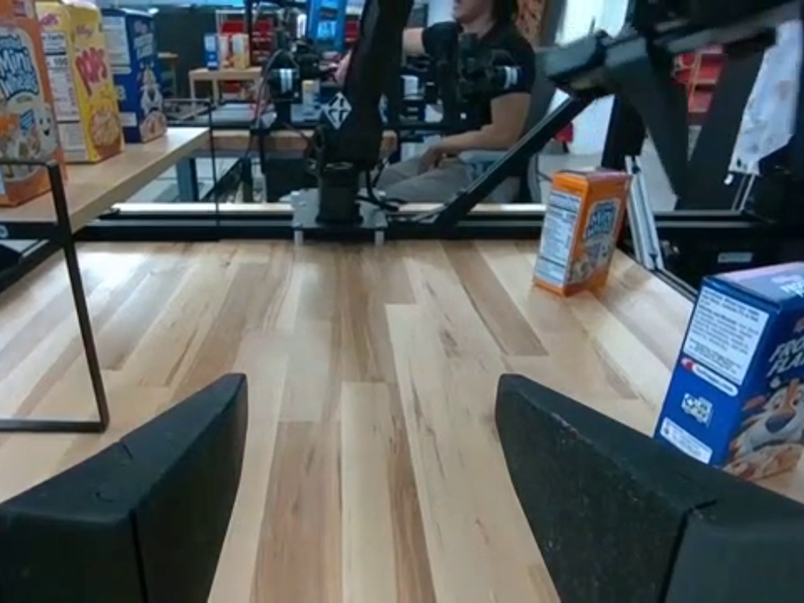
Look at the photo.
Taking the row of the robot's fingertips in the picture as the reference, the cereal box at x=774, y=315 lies above it.
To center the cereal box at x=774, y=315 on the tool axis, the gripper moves 20.9 cm to the right and 4.0 cm down.
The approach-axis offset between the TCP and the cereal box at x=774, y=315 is 15.2 cm.
